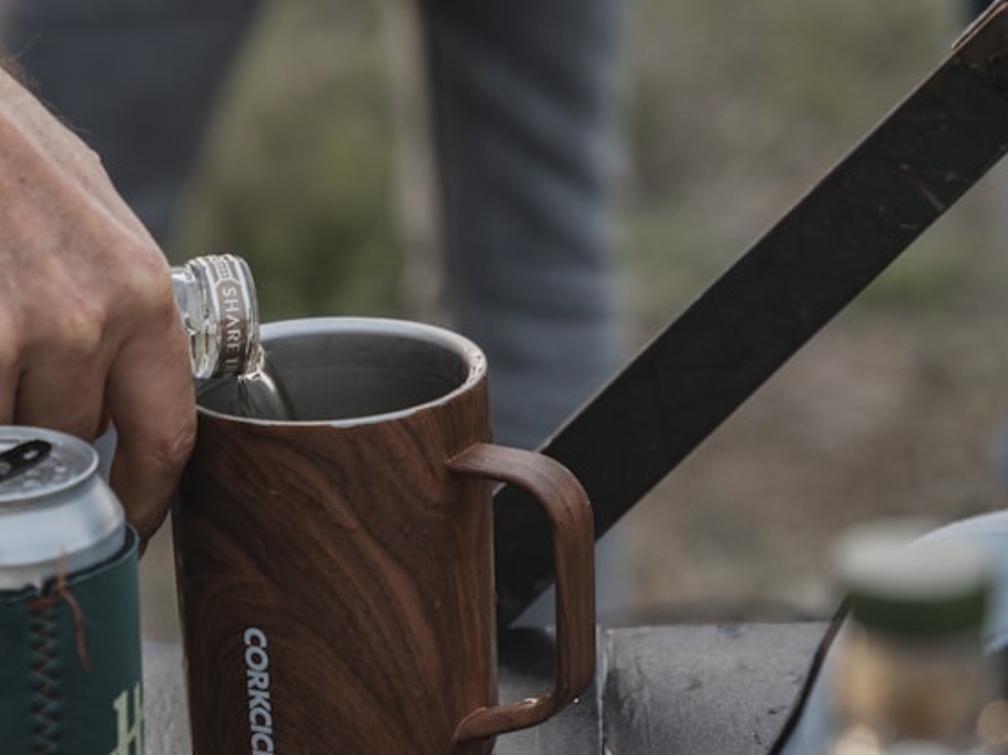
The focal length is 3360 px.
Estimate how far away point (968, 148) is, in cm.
90.4
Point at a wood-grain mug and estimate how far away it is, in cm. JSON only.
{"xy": [357, 573], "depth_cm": 89.0}
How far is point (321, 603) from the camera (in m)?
0.893
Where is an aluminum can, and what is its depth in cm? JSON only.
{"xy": [6, 699], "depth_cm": 82.6}
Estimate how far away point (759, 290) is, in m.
0.934
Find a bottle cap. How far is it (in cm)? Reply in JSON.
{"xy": [912, 581], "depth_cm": 61.3}
